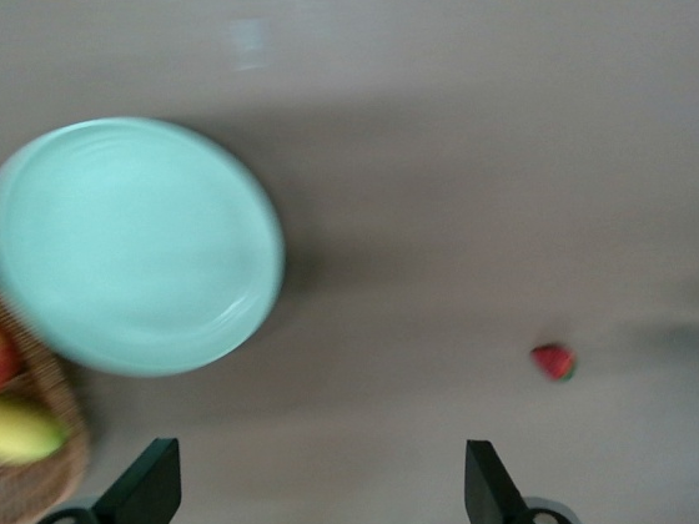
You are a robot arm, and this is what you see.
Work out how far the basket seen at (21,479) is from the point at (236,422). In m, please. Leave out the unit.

0.199

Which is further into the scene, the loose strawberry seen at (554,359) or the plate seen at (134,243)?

loose strawberry

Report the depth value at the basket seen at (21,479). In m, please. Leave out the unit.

0.436

